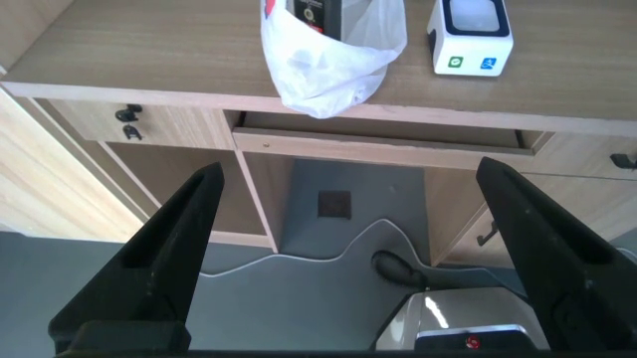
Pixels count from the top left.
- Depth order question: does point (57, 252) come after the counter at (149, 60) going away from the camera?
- yes
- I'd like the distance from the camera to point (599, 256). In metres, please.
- It's roughly 0.085 m from the lens.
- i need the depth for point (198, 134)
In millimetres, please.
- It's 571 mm away.
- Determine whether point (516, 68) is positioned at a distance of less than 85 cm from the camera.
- yes
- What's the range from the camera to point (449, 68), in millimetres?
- I'd say 469 mm.
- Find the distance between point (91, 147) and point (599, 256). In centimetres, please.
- They're about 77.7 cm apart.
